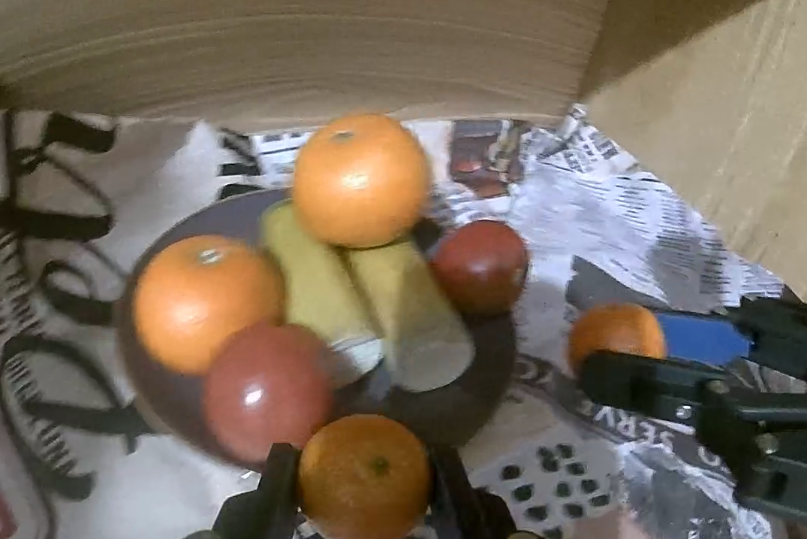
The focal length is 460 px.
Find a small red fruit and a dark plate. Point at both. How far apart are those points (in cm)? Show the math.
Small red fruit: at (480, 265), depth: about 20.7 cm
Dark plate: at (447, 415), depth: about 19.3 cm
Difference in the image plane: about 6.9 cm
Depth difference = 20.7 - 19.3 = 1.4 cm
Total distance = sqrt(difference in the image plane^2 + depth difference^2) = sqrt(6.9^2 + 1.4^2) = 7.0 cm
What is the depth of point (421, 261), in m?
0.22
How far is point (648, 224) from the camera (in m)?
0.36
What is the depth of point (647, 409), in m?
0.12
